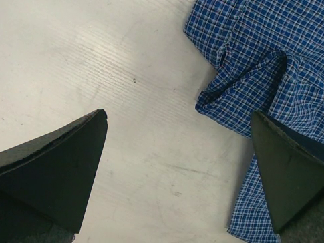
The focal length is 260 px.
Operator: How far does the hand have to reach forward to get level with the small pucker at (243, 83)? No need to be exact.
Robot: approximately 3 in
Operator: distance left right from fingers to the small pucker at (243, 83)? No need to be exact.
Robot: right 2 in
